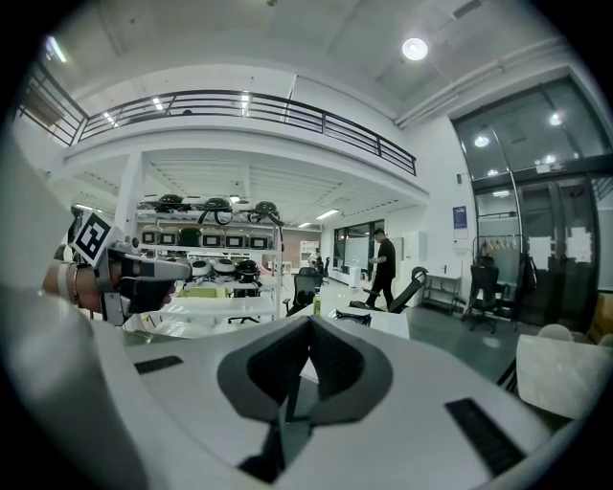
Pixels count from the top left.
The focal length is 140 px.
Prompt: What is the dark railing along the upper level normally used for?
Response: Stopping people from falling

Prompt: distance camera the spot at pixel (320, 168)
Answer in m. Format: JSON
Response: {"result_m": 1.94}

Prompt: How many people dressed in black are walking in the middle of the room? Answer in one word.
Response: One

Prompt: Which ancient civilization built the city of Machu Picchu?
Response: Machu Picchu was built by the Inca civilization.

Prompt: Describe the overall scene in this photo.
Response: This is a wide fisheye view of a bright, high-ceilinged indoor workspace with an upper level behind a dark railing. Dark gripper jaws are in the foreground, with shelves of equipment and office chairs further back. A person in dark clothes is walking through the room, and there are tall glass doors on the right.

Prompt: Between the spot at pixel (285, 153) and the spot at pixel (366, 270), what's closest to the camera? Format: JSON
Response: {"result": "spot at pixel (285, 153)"}

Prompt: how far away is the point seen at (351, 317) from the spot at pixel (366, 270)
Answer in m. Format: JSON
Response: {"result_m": 4.66}

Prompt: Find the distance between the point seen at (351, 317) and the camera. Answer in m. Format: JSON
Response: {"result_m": 0.73}

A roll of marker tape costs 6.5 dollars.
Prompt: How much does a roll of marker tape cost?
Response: A roll of marker tape costs 6.5 dollars.

